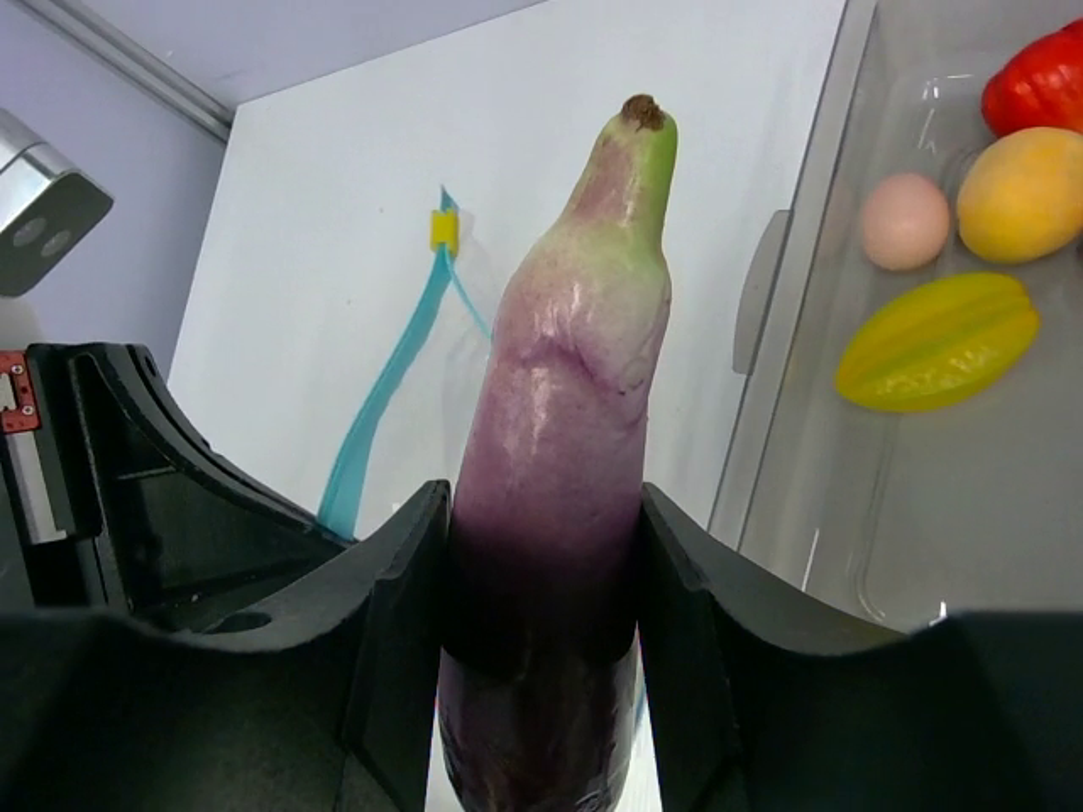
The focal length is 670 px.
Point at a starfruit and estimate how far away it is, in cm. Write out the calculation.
Location: (953, 334)
Endpoints: (908, 294), (961, 400)
Size in the image = √((961 − 908)² + (400 − 294)²) = 119 px
True size ≈ 6.1 cm
Depth = focal length × true size ÷ size in the image = 670 × 6.1 ÷ 119 = 34.3 cm
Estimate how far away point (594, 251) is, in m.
0.110
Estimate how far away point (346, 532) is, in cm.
22.5
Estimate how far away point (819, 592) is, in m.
0.368
